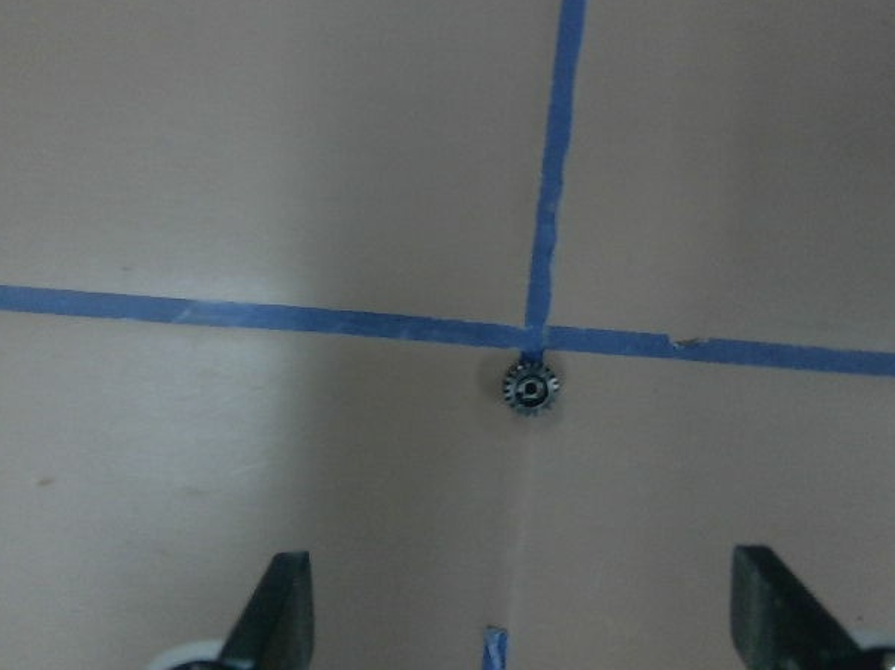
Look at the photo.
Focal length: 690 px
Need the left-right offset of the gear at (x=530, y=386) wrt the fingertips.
Right by 1.3 centimetres

